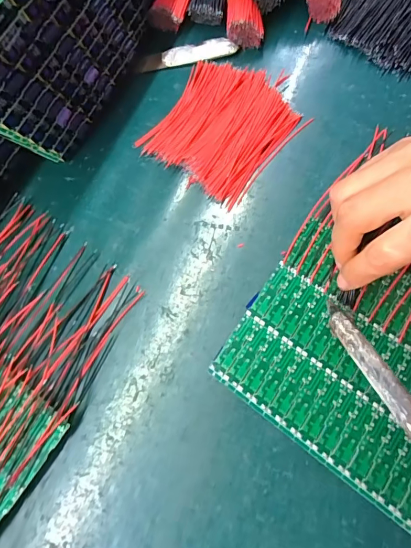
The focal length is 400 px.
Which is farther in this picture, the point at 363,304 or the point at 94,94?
the point at 94,94

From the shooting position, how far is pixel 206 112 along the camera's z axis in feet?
0.999

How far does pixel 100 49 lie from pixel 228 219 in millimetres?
167

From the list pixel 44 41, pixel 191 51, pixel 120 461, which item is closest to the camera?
pixel 44 41

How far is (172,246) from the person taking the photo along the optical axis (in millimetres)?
299

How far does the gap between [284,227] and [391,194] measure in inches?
3.83

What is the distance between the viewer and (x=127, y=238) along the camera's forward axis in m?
0.305

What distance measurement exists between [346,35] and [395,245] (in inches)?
8.20

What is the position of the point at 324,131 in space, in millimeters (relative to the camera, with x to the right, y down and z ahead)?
(96, -115, 293)

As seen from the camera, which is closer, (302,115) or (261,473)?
(261,473)

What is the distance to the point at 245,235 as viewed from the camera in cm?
29.2

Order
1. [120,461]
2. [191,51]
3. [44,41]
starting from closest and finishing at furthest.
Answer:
1. [44,41]
2. [120,461]
3. [191,51]

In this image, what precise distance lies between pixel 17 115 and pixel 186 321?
179mm

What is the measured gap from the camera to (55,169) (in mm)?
324

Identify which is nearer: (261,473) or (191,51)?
(261,473)

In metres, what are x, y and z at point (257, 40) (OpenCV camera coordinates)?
(0.044, -0.201, 0.304)

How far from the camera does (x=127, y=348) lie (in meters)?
0.292

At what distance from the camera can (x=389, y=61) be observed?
287mm

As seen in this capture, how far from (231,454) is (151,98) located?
0.273 m

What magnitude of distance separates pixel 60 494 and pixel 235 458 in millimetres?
111

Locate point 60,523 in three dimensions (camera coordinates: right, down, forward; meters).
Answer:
(-0.085, 0.144, 0.281)

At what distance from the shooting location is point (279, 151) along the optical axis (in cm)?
29.8

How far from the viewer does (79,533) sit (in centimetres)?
27.9
